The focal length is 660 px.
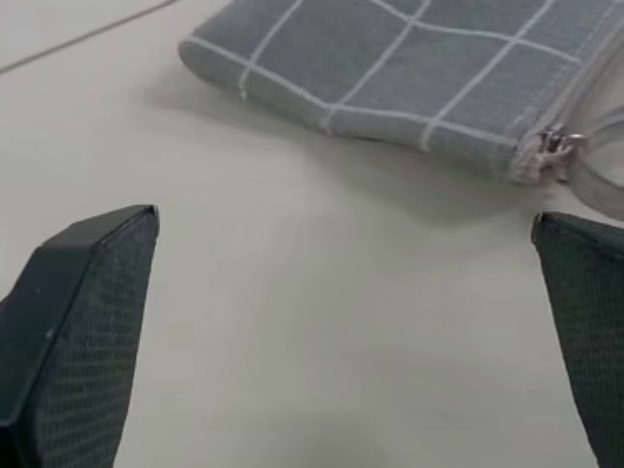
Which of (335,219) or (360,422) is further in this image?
(335,219)

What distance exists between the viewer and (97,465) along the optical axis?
7.4 cm

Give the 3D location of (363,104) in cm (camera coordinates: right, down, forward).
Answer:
(1.4, -3.7, 18.3)

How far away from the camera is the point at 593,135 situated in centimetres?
17.2

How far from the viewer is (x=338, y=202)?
0.172 m

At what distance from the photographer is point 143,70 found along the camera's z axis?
0.236 meters

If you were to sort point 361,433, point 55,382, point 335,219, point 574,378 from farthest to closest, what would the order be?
1. point 335,219
2. point 361,433
3. point 574,378
4. point 55,382

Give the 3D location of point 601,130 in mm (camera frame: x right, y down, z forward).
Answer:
(76, -27, 173)

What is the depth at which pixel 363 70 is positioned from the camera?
19.3 cm

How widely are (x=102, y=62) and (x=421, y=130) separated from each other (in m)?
0.138

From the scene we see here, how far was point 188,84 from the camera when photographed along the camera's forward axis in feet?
0.742

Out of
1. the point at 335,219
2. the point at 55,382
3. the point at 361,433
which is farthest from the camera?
the point at 335,219

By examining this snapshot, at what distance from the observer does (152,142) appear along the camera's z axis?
0.202 meters

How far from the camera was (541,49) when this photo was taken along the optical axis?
18.1cm

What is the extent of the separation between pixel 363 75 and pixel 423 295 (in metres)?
0.077

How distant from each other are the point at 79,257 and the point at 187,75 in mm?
167

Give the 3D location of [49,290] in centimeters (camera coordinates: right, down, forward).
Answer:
(-2.8, 0.6, 6.9)

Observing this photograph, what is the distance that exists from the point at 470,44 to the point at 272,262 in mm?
89

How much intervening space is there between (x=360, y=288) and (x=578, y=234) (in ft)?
0.216

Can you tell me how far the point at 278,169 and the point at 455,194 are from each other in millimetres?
50

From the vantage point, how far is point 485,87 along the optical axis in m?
0.172

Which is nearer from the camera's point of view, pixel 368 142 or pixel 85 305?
pixel 85 305

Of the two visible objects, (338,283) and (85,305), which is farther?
(338,283)
